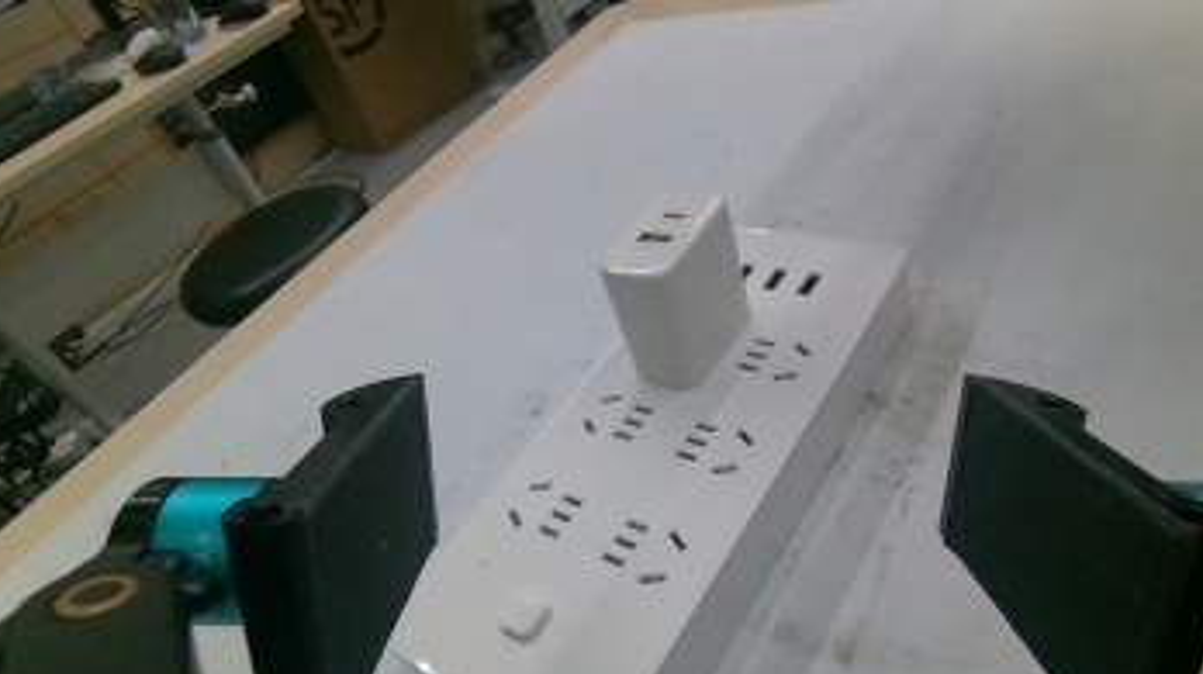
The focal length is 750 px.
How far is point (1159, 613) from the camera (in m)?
0.070
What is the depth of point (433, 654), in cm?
21.2
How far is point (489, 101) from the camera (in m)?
2.556
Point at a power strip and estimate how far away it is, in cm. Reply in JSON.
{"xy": [589, 585], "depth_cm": 21.5}
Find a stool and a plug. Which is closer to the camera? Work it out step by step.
Stool: pixel (274, 240), depth: about 112.3 cm
Plug: pixel (668, 267), depth: about 22.9 cm
Depths: 22.9 < 112.3
Closer to the camera: plug
